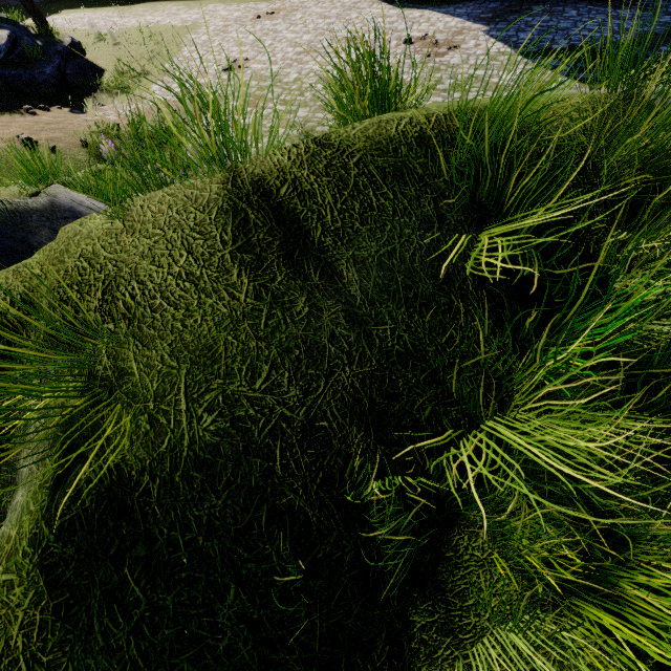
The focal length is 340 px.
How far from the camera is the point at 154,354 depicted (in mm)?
1646

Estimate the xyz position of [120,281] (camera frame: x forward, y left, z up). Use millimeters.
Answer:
(1854, 1190, 298)

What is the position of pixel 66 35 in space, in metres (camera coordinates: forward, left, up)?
(13.61, 10.91, 12.18)

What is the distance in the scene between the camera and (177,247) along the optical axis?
1873 mm

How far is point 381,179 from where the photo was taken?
2.18m

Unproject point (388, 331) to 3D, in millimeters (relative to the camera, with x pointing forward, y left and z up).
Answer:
(1895, -299, 21)

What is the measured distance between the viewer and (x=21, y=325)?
2.19 meters

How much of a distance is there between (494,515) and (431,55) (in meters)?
14.4

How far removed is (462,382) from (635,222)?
84.3 inches

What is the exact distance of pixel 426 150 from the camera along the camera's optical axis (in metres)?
2.31

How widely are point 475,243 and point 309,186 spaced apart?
1170mm

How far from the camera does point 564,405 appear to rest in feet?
6.73

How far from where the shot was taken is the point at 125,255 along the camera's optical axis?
193 cm

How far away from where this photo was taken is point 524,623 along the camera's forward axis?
65.2 inches

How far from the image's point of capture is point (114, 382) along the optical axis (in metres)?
1.64

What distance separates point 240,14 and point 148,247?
71.7 feet

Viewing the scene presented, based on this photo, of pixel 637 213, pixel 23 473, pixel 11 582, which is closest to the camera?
pixel 11 582

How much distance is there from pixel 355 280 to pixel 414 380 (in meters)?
0.65

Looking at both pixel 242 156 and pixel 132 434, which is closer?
pixel 132 434

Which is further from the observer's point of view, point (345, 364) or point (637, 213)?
point (637, 213)

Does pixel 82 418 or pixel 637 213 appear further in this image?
pixel 637 213

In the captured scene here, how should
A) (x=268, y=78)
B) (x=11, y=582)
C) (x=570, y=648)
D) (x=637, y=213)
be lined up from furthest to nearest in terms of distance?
(x=268, y=78)
(x=637, y=213)
(x=570, y=648)
(x=11, y=582)

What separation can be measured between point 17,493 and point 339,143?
2.63 m
